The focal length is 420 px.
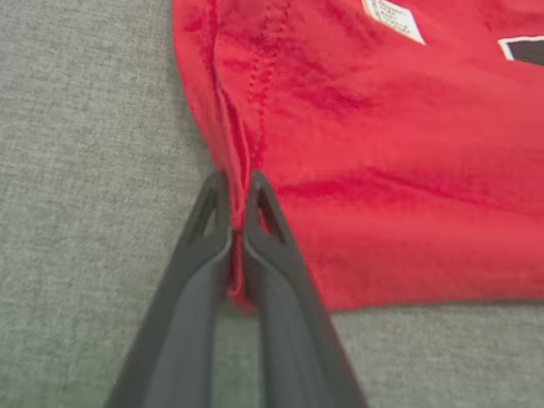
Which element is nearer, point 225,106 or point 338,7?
point 225,106

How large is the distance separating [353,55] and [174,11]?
0.063 meters

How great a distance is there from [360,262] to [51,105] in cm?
9.3

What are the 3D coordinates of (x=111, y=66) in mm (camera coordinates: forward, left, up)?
(118, 48, 42)

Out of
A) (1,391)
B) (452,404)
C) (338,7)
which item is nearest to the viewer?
(1,391)

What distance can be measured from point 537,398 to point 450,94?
91 mm

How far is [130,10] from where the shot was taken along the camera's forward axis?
0.130m

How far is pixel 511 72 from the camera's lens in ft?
0.524

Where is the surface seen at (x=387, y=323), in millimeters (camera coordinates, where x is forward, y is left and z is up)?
(113, -29, -30)

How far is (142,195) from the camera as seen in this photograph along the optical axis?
0.104 meters

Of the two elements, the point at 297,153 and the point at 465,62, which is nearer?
the point at 297,153

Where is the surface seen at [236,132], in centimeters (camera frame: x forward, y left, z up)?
(11.5, 1.0, 2.0)

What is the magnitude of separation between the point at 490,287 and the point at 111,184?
0.107m

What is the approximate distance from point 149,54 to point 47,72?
0.031 meters

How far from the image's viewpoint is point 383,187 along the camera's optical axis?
0.121 m

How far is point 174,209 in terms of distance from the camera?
0.106 metres

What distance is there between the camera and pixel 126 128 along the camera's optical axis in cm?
11.1

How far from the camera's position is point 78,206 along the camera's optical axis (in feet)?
0.322

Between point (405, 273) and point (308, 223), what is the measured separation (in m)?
0.029

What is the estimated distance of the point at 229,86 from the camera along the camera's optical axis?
4.88 inches

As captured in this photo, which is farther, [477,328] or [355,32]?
[355,32]

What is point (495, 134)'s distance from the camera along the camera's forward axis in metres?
0.140

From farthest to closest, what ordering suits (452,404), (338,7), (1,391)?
(338,7) → (452,404) → (1,391)
